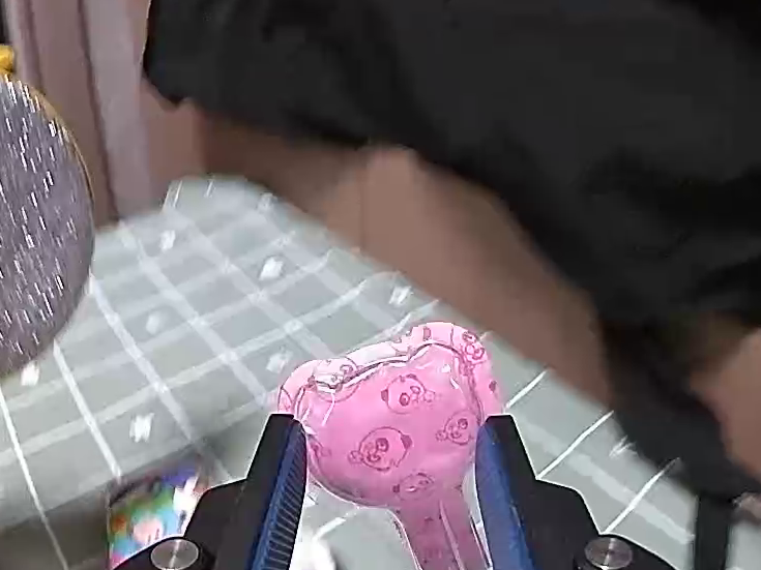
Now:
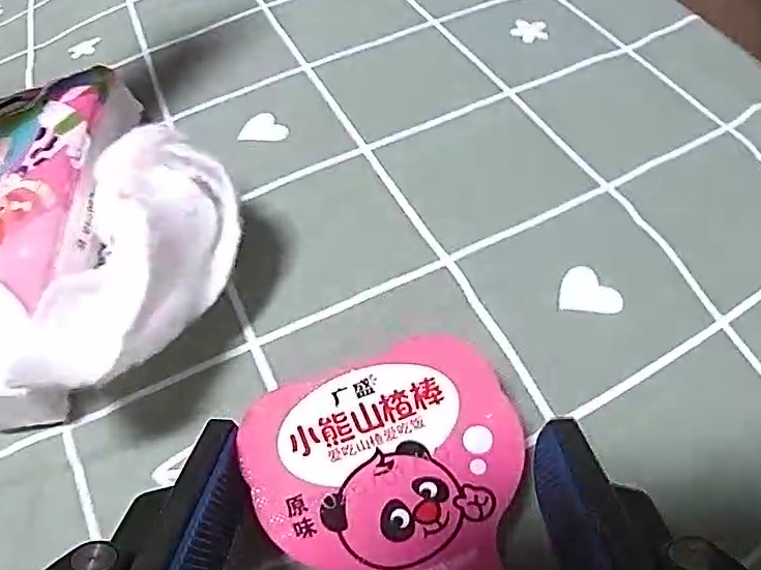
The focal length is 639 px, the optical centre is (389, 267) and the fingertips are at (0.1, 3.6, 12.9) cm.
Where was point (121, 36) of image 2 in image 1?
[163, 421]
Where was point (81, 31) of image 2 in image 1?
[129, 411]
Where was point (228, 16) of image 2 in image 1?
[237, 407]
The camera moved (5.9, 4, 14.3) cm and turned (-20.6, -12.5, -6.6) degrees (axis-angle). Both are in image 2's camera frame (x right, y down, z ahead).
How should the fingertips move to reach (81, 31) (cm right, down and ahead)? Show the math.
In image 1: (129, 411)
Lens distortion: too large to triangulate
Estimated depth ≈ 24.0 cm
Right of the camera ≈ -13.4 cm
Down from the camera ≈ -10.2 cm
From the fingertips = (right, down, depth) − fingertips = (-13.4, -10.2, 24.0) − (0.1, 3.6, 12.9) = (-13.5, -13.8, 11.1) cm
Between the fingers? no
